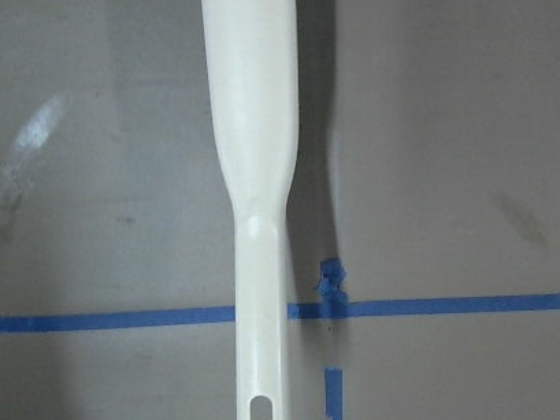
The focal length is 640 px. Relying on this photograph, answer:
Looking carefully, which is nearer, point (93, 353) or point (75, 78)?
point (75, 78)

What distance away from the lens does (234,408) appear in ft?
1.14

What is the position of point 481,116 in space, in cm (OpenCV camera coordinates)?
(9.4, -4.4, 29.7)

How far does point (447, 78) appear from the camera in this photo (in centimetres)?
29.2

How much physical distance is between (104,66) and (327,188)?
0.379 feet

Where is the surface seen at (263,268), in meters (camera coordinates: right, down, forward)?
(-0.007, 0.026, 0.281)

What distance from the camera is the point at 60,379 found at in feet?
1.12

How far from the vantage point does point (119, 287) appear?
326 millimetres

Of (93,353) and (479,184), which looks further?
(93,353)

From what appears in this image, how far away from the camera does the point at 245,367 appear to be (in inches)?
11.16

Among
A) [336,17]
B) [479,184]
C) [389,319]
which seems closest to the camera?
[336,17]

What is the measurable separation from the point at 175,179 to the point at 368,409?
16.5 cm

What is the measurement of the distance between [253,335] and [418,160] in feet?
0.37

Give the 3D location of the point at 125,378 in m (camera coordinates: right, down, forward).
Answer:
(-0.083, 0.090, 0.342)

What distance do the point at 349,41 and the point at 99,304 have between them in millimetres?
180

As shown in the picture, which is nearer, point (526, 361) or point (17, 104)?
point (17, 104)

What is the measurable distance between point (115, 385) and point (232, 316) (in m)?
0.08

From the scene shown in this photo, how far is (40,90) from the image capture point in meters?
0.30

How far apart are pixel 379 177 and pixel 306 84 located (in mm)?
57

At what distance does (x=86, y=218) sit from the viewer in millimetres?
314

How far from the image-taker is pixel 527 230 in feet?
1.03

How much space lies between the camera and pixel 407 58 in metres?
0.29

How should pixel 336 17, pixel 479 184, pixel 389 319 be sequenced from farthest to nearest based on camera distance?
1. pixel 389 319
2. pixel 479 184
3. pixel 336 17
